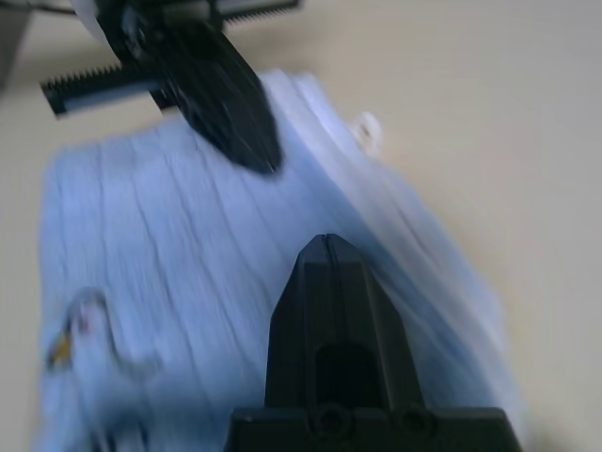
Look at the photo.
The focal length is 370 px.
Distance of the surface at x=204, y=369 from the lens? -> 11.0cm
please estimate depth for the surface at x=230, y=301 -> 12.2cm
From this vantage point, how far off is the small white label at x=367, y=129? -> 19.8cm
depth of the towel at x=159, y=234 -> 14.1cm
